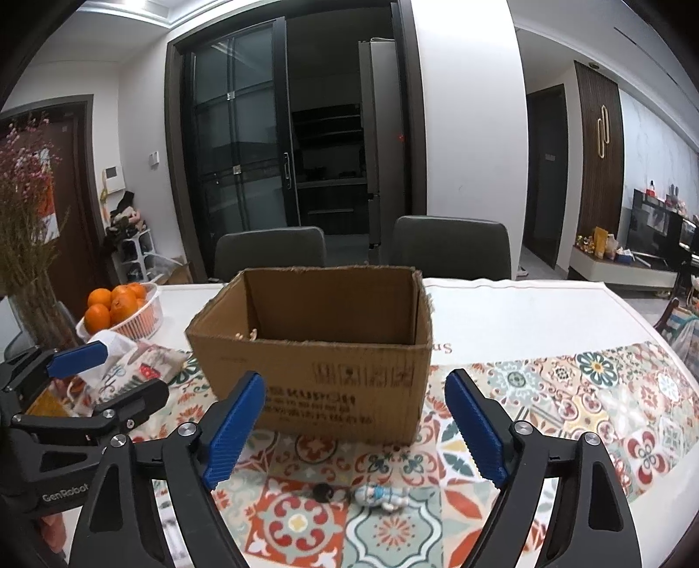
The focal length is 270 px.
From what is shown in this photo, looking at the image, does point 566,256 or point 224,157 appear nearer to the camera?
point 224,157

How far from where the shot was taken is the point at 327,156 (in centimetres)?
300.1

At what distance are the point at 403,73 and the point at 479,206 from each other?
846 millimetres

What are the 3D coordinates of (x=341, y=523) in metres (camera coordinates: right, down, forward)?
(-0.011, 0.210, 0.190)

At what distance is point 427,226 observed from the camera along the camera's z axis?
0.765m

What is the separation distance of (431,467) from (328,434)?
119mm

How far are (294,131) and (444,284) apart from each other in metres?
3.210

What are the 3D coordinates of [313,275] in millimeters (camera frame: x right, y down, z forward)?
(-50, -32, 333)

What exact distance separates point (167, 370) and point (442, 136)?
1.417 metres

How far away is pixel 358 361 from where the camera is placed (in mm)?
203

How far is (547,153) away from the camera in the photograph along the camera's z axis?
212.4 cm

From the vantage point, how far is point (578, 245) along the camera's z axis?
1.855m

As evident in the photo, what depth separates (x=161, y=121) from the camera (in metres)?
1.112

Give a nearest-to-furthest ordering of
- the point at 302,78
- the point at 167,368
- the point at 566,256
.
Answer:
the point at 167,368 < the point at 566,256 < the point at 302,78

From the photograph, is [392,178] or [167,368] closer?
[167,368]

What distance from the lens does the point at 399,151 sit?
1.362 meters

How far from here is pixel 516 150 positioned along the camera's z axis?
107.5 cm

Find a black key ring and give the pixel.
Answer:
[323,491]
